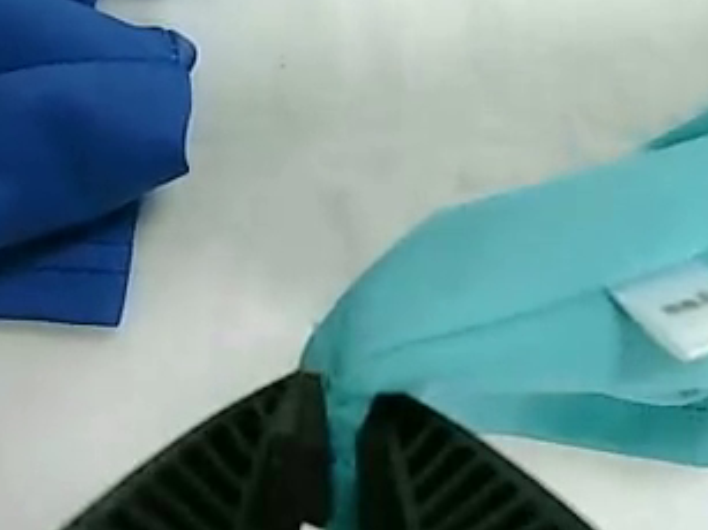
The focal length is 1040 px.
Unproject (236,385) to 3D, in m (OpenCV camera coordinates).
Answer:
(-0.025, 0.025, 0.219)

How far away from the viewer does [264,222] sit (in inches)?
8.62

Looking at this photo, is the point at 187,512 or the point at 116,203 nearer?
the point at 187,512

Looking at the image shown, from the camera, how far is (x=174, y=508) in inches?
4.15

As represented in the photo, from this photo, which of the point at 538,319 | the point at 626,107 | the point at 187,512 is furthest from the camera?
the point at 626,107

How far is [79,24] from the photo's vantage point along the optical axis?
0.198 m

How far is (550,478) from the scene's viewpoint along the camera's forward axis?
0.204m

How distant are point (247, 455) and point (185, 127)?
9.9cm

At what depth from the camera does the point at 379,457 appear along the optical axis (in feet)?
0.405

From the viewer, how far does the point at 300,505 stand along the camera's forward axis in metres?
0.123

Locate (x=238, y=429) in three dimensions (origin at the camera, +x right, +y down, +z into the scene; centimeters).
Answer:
(-1.3, 1.9, 12.2)

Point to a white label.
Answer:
(697,314)

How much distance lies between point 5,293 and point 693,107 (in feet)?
0.480

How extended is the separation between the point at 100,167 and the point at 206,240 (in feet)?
0.100

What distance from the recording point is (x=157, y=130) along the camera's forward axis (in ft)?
0.650

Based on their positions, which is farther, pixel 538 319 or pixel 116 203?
pixel 116 203

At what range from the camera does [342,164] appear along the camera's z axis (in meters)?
0.216

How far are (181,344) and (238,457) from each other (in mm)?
108
